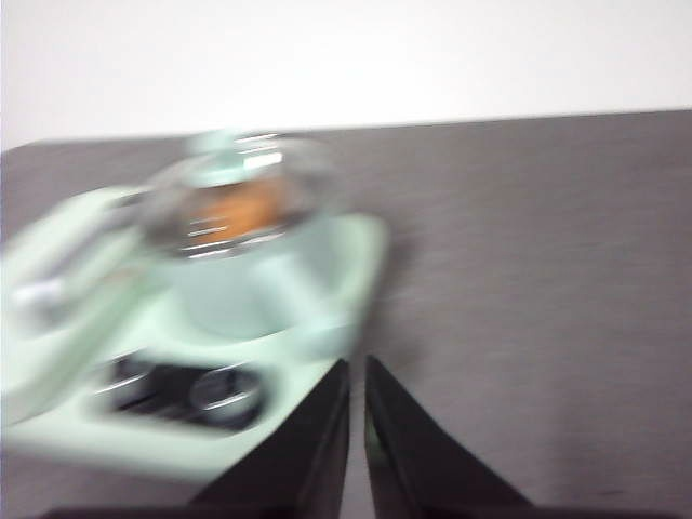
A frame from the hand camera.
[request] Between the orange-brown potato @ (x=240, y=211) and the point at (x=224, y=75), which is further from where the shot was taken?
[reply] point at (x=224, y=75)
[request] Between the point at (x=138, y=154) and the point at (x=314, y=415), which is further from where the shot was taken?
[reply] point at (x=138, y=154)
[request] Between the point at (x=656, y=377) and the point at (x=311, y=79), which is further from where the shot was taken?
[reply] point at (x=311, y=79)
[request] Between the point at (x=438, y=303) and the pot @ (x=244, y=282), which is further from where the shot was taken?
[reply] point at (x=438, y=303)
[request] What's the distance from my viewpoint to the point at (x=567, y=49), in cm? Digits only.
[reply] 63.4
